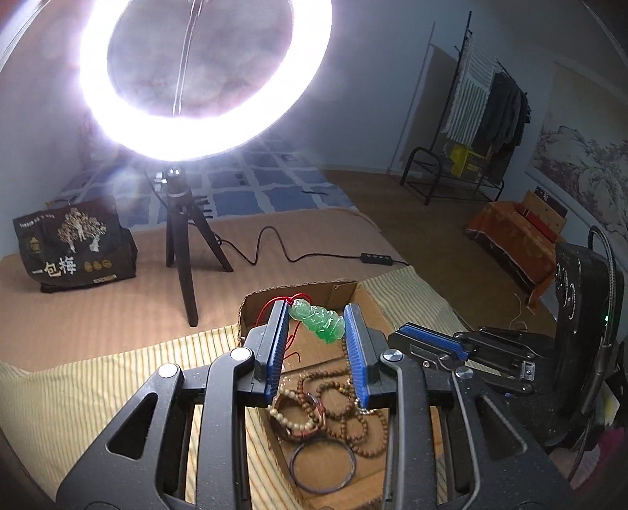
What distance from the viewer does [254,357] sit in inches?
3.03

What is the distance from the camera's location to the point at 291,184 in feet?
2.356

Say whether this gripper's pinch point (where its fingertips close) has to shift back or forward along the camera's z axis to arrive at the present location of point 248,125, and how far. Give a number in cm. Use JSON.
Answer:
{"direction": "forward", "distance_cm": 7.1}

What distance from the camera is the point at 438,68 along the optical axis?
1.468 m

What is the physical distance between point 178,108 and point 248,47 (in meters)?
0.087

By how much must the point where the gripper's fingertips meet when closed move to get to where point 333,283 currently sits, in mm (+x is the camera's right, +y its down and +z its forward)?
(25, 13, 190)

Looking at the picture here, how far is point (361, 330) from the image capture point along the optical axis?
0.095 meters

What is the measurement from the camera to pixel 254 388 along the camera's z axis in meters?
0.066

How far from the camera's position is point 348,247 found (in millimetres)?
503

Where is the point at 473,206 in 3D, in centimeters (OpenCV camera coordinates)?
(159.7, -41.4, 203.4)

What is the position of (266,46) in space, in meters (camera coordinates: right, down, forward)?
(-0.041, -0.172, 0.151)

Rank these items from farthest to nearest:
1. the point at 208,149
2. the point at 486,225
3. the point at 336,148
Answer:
1. the point at 336,148
2. the point at 486,225
3. the point at 208,149

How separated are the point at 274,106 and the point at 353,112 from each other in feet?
5.436

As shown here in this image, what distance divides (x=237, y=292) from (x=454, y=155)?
6.876ft

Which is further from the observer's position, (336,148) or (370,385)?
(336,148)

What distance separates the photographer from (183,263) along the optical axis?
0.270 meters

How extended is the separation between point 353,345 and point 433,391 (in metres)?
0.037

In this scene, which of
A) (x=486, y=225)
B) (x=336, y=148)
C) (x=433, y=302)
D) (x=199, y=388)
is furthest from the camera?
(x=336, y=148)

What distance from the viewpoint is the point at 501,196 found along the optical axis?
223.0 centimetres

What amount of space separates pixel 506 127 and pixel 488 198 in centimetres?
134.1

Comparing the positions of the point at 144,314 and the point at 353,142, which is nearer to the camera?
the point at 144,314

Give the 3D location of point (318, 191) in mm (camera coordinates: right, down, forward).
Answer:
(10, -169, 712)

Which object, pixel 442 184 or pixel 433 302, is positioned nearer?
pixel 433 302

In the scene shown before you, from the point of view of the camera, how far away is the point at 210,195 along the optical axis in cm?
58.2

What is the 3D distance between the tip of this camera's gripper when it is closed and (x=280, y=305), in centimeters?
2.6

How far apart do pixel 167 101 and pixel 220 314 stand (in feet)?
0.920

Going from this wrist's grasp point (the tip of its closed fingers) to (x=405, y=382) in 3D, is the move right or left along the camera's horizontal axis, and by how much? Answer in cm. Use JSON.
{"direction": "right", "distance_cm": 2.8}
